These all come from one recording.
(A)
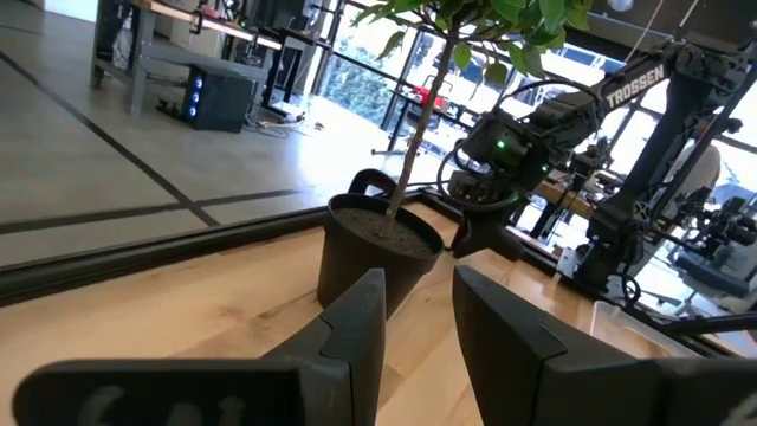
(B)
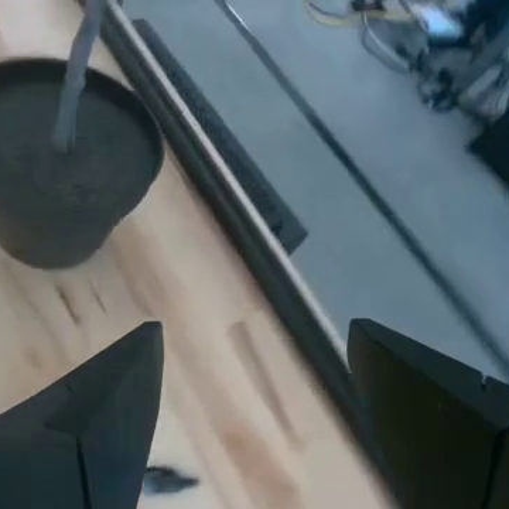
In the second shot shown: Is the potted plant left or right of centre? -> left
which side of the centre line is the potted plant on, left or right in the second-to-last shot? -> right
